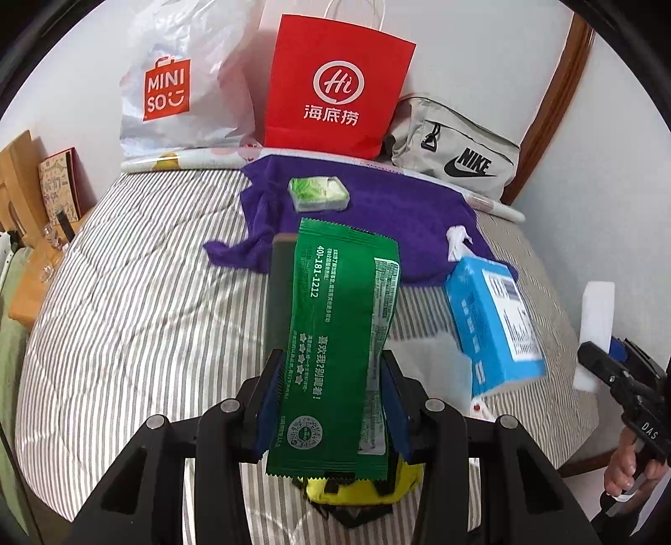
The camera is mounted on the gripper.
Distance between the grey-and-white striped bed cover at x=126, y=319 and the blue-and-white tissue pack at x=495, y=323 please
371 mm
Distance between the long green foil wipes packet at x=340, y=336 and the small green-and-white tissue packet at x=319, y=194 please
261 mm
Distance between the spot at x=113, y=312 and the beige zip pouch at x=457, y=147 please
611 mm
